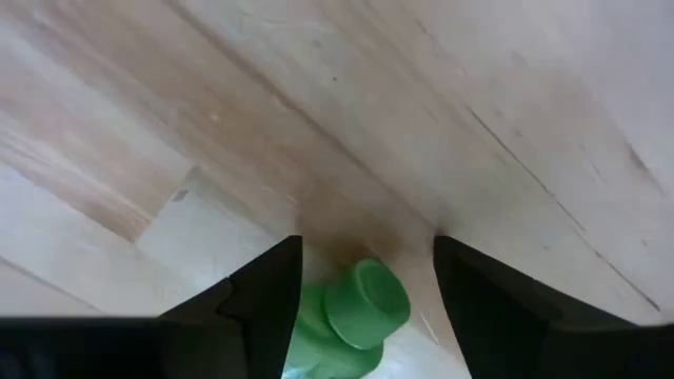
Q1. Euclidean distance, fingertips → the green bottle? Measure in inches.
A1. 0.8 inches.

